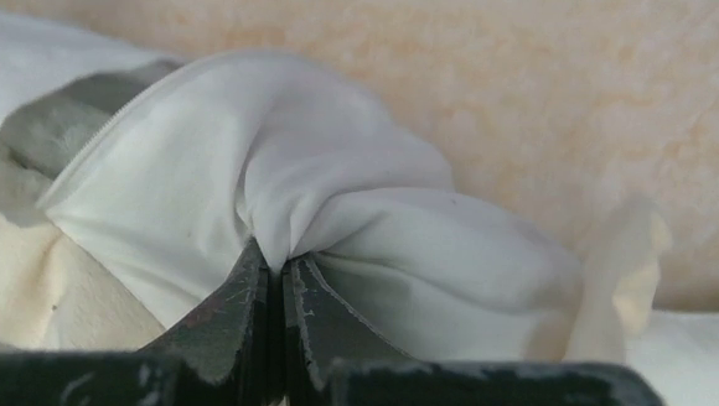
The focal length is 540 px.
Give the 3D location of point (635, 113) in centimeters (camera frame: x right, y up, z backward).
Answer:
(25.8, 8.6, -53.4)

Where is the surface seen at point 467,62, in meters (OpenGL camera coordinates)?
(0.110, 0.145, -0.562)

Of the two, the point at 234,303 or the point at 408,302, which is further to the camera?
the point at 408,302

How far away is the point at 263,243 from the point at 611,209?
0.458 metres

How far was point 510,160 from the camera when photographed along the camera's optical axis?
533mm

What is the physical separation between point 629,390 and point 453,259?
126 millimetres

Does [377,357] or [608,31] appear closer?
[377,357]

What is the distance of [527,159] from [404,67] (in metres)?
0.154

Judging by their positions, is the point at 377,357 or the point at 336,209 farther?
the point at 336,209

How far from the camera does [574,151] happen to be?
53.0 cm

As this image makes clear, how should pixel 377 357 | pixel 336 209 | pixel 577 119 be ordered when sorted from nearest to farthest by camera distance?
pixel 377 357
pixel 336 209
pixel 577 119

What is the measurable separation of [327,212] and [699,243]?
0.470 metres

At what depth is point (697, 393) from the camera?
1.244ft

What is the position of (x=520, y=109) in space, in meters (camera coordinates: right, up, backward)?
(0.156, 0.093, -0.545)

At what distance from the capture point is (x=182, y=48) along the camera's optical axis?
600 mm

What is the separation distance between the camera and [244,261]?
0.121 m

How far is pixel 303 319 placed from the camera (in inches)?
3.48

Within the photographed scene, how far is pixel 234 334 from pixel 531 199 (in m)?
0.476

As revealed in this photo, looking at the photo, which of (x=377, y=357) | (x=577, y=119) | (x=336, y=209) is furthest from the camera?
(x=577, y=119)

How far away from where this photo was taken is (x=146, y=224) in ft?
0.528

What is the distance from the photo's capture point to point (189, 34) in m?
0.604

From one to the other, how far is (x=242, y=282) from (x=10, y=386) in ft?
0.245

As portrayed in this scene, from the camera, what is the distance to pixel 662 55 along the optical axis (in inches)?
21.48
